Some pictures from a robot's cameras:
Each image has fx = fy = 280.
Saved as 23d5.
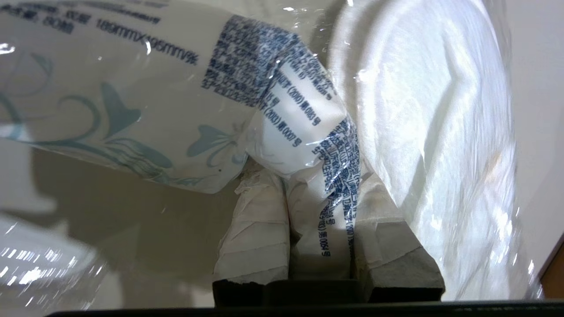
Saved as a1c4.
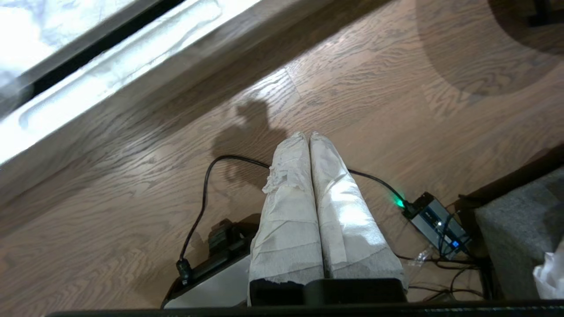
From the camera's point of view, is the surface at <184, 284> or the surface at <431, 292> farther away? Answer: The surface at <431, 292>.
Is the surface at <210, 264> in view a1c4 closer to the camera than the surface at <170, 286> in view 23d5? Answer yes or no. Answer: No.
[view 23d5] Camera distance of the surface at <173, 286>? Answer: 0.372 m.
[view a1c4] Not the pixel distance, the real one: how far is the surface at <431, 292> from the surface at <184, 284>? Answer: 0.775 m.
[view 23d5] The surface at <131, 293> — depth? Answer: 0.349 m.
